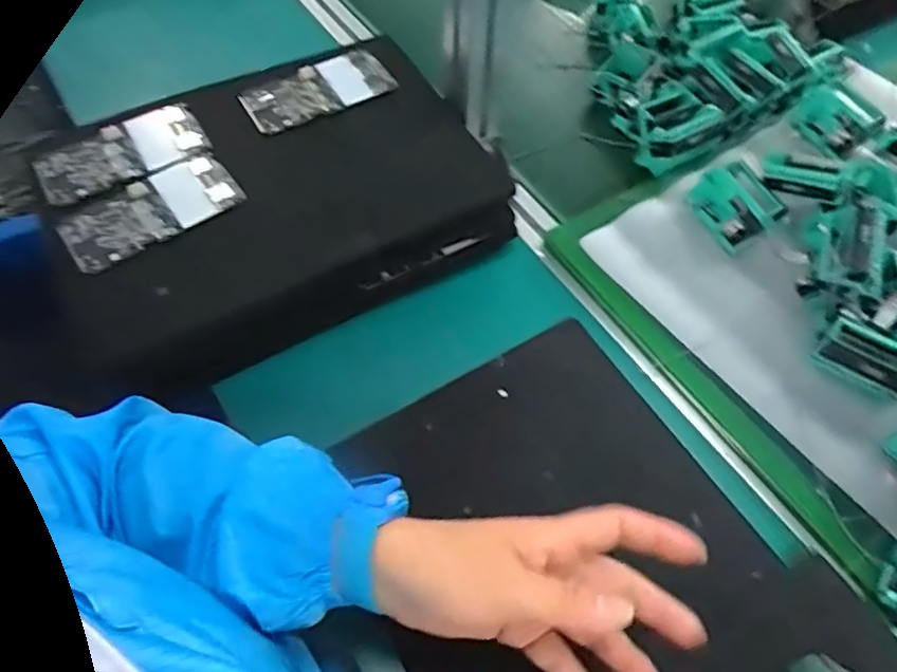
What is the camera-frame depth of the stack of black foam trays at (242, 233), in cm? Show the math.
Edges: (61, 307), (504, 159)
Physical span across the line of sight ≈ 39.4 cm
Span in the image = √((504 - 61)² + (307 - 159)²) = 467 px
Focal length ≈ 640 px
Distance from the camera = focal length · physical span / span in the image = 640 · 39.4 / 467 = 54.0 cm
